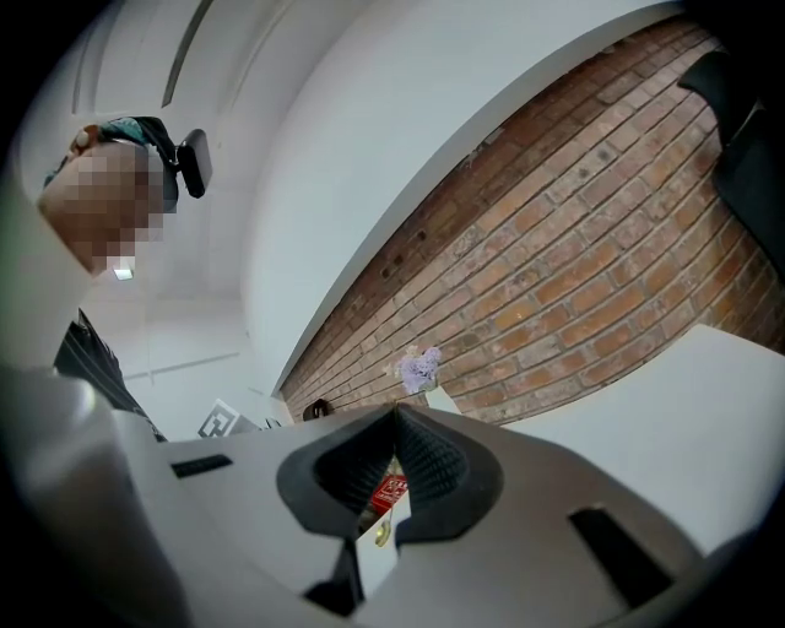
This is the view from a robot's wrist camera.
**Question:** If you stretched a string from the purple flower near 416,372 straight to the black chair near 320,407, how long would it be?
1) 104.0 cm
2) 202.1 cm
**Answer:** 1

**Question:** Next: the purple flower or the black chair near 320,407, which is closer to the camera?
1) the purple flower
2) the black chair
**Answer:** 1

